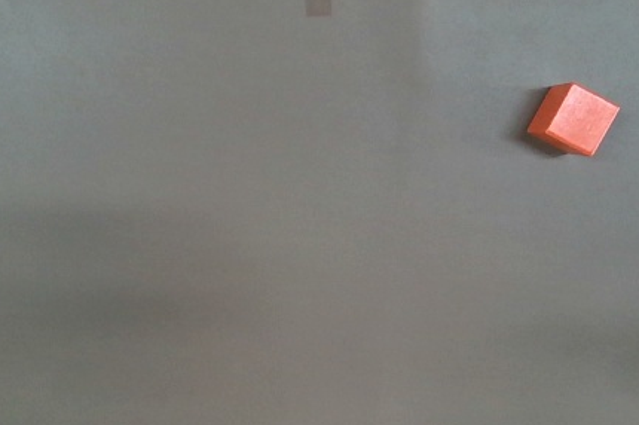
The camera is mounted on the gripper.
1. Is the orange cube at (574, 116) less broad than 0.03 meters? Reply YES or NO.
NO
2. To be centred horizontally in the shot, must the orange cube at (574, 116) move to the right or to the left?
left
